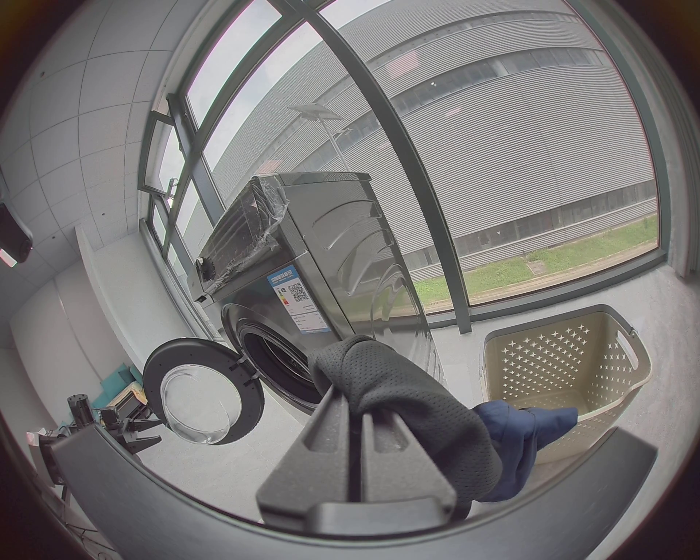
- camera to the point at <219, 250> distance pls
(1) 17.2 in (2) 12.1 in
- (2) 12.1 in
- How far off is the point at <413, 228> from whoever took this picture?
(1) 8.2 in (2) 34.5 in (3) 16.8 in
- (2) 34.5 in
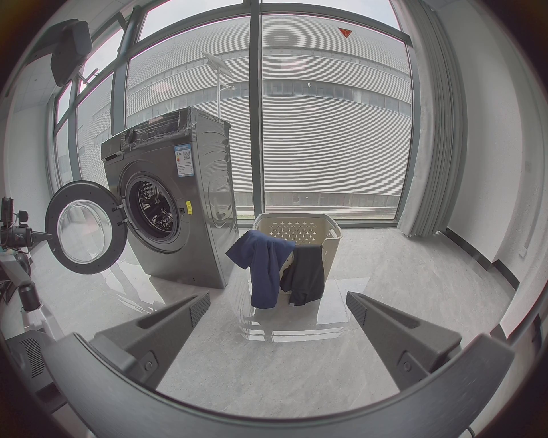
- camera to the basket at <299, 231> distance pls
(1) 57.5 in (2) 18.0 in (3) 32.1 in (4) 10.0 in
- (3) 32.1 in
- How far off is the point at <231, 210> from whoever took this picture?
(1) 49.5 in (2) 32.9 in
- (2) 32.9 in
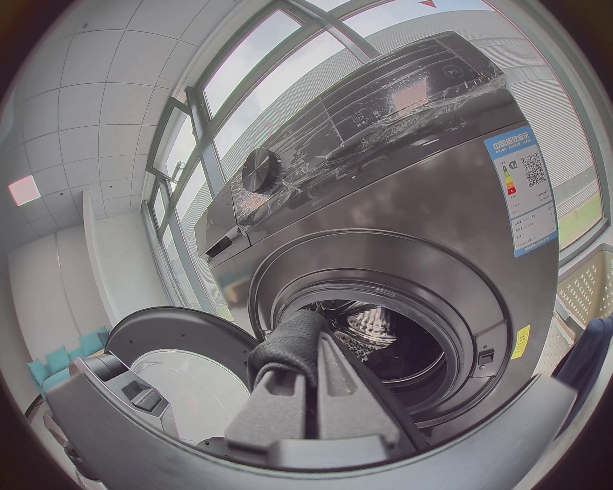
- camera to the point at <355, 277> distance pls
(1) 12.7 in (2) 7.6 in (3) 4.5 in
- (2) 7.6 in
- How far off is the point at <284, 163> from whoever took this picture?
(1) 3.9 in (2) 7.2 in (3) 24.4 in (4) 13.3 in
- (2) 7.2 in
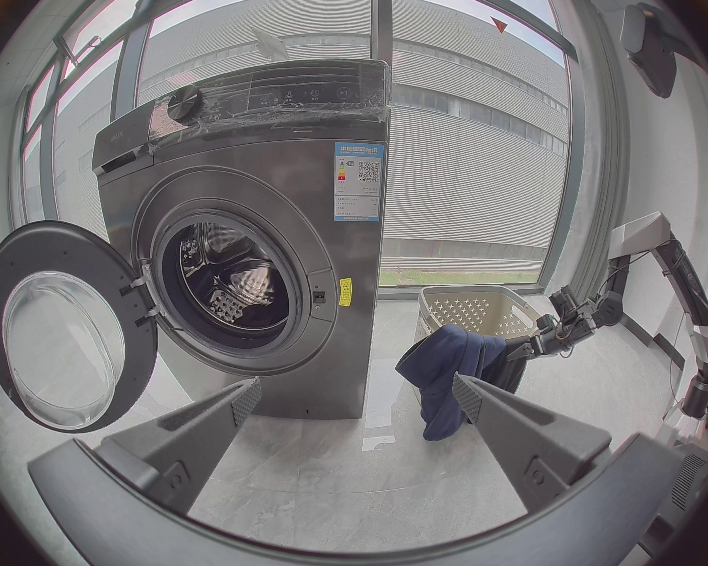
- camera to the steel drum at <227, 282> distance pls
(1) 23.0 in (2) 70.1 in (3) 40.2 in
- (1) 23.0 in
- How far off is the point at <237, 286> from whoever took this picture?
(1) 34.1 in (2) 23.1 in (3) 15.6 in (4) 10.6 in
- (2) 23.1 in
